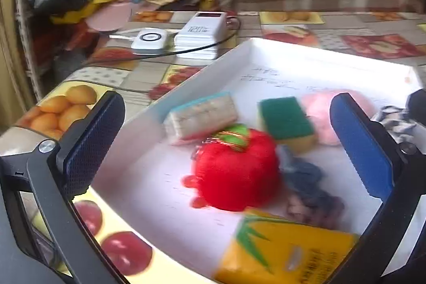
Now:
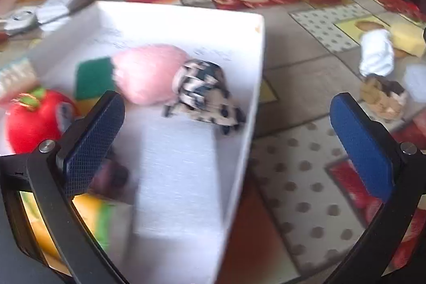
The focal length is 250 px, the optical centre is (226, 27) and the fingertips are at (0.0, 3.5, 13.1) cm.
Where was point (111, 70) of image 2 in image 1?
[304, 112]
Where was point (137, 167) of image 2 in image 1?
[350, 202]
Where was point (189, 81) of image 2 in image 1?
[398, 124]
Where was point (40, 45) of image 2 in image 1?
[200, 76]
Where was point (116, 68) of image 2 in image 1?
[308, 109]
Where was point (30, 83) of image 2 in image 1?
[229, 120]
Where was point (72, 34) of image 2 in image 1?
[228, 67]
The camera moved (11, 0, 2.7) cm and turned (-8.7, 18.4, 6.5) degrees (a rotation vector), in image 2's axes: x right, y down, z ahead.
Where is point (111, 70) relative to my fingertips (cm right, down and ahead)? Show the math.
Same point in image 1: (304, 112)
Lens distortion: too large to triangulate
Estimated depth ≈ 21.0 cm
Right of the camera ≈ -10.6 cm
Down from the camera ≈ 4.0 cm
Offset = (right, down, depth) − fingertips = (-10.6, 4.0, 21.0) − (0.0, 3.5, 13.1) = (-10.6, 0.5, 7.9) cm
If I closed now, would that point be between the fingertips? no
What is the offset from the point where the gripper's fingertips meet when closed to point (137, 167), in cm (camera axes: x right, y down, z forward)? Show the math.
Same point in image 1: (350, 202)
Lens distortion: too large to triangulate
Estimated depth ≈ 13.6 cm
Right of the camera ≈ -5.8 cm
Down from the camera ≈ 9.1 cm
Offset = (right, down, depth) − fingertips = (-5.8, 9.1, 13.6) − (0.0, 3.5, 13.1) = (-5.8, 5.6, 0.5) cm
If I closed now, would that point be between the fingertips? no
